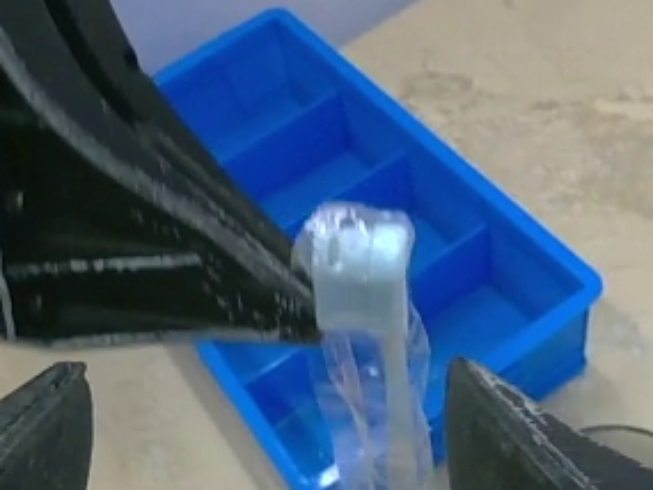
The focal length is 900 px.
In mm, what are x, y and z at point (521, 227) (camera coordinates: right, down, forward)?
(108, -9, 514)

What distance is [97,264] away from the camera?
215 mm

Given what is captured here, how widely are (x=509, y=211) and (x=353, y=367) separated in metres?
0.32

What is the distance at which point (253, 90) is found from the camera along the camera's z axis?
2.318 feet

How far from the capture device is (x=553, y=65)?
0.71 m

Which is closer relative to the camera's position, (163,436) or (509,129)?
(163,436)

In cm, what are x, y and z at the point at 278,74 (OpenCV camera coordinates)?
(-3.9, -13.3, 71.0)

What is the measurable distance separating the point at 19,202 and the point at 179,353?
0.41m

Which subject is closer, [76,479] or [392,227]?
[76,479]

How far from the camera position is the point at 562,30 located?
73.4cm

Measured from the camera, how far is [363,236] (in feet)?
0.66

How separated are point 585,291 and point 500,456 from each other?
1.265 ft

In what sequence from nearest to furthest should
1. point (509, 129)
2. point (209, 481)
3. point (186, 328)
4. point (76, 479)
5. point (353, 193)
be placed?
point (76, 479) → point (186, 328) → point (209, 481) → point (353, 193) → point (509, 129)

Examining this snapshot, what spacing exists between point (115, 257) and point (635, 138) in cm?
51.8

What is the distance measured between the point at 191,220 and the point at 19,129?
0.04m

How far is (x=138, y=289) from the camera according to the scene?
8.67 inches

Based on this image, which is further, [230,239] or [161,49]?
[161,49]

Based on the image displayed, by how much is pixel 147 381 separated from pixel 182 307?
392 millimetres

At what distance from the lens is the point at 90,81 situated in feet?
0.66

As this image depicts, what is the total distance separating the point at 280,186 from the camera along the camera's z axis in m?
0.67

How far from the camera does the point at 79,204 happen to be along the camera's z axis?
0.694 ft

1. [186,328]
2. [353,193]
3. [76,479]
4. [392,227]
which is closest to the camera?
[76,479]

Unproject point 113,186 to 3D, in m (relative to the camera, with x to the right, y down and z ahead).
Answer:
(-0.049, -0.013, 0.206)
